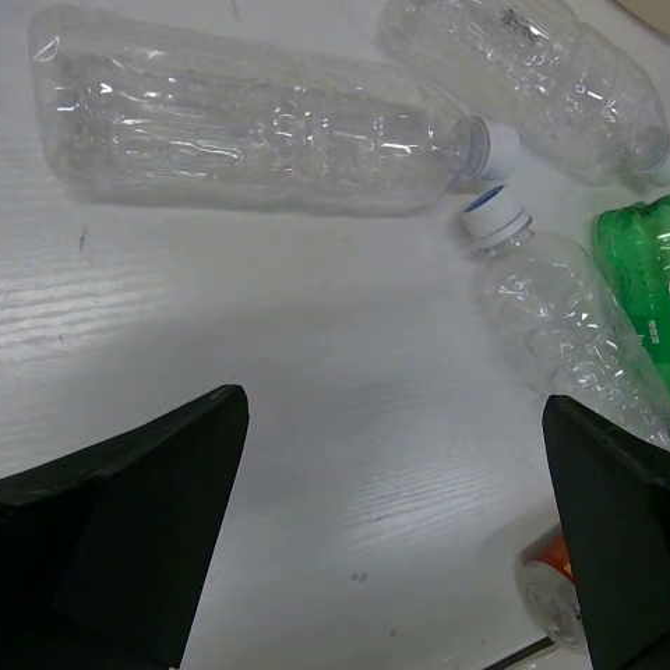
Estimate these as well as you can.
Q: Am I closer to the green bottle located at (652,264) or to the white cap located at (496,215)?
A: white cap
